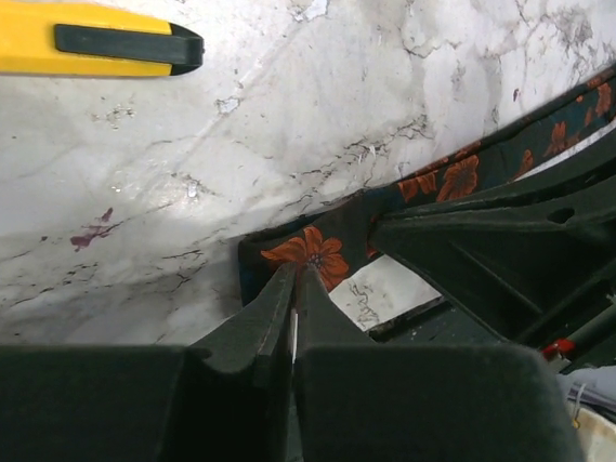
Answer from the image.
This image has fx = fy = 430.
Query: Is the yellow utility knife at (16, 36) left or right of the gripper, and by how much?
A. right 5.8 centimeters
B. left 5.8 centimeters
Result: B
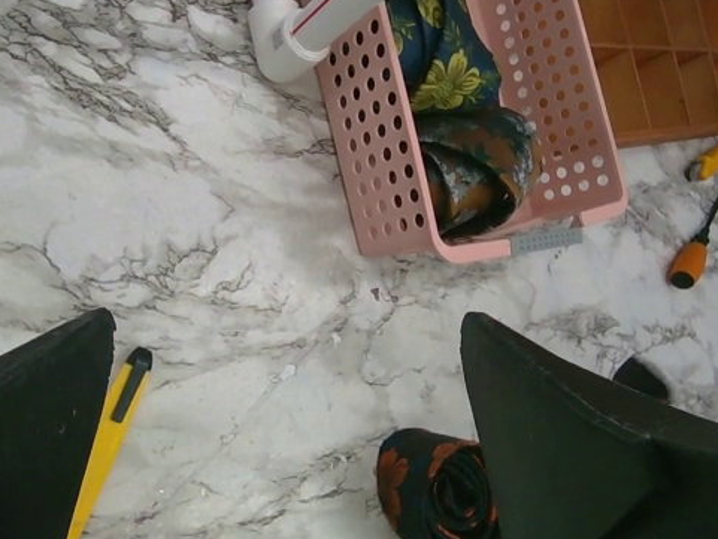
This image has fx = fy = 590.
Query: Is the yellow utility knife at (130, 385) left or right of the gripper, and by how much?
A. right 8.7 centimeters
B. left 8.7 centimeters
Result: B
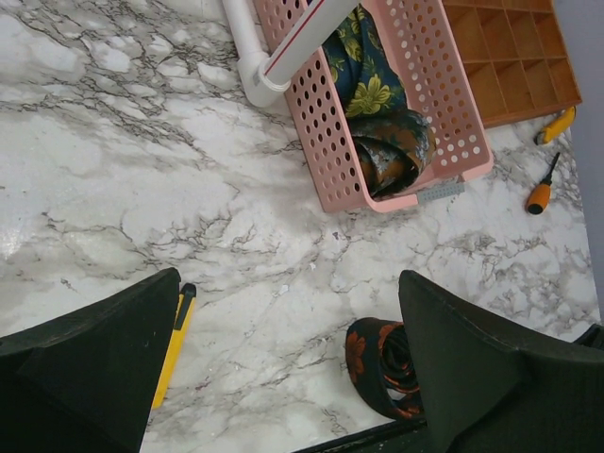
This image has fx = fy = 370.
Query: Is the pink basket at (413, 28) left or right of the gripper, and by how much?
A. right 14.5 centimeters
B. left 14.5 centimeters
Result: A
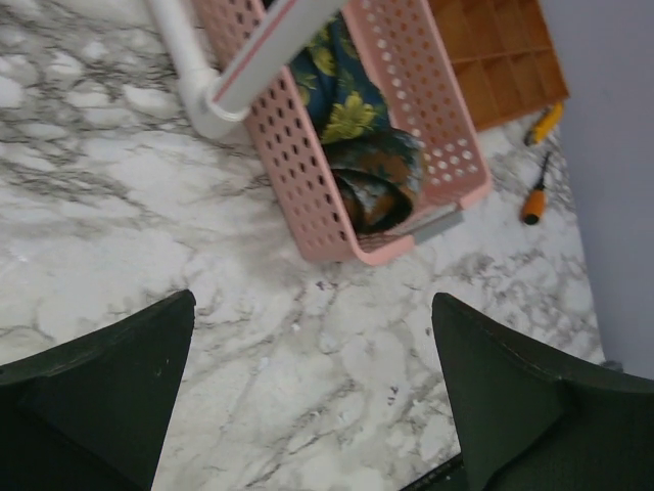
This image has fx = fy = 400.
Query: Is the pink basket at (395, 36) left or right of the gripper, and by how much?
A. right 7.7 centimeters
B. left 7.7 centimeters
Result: A
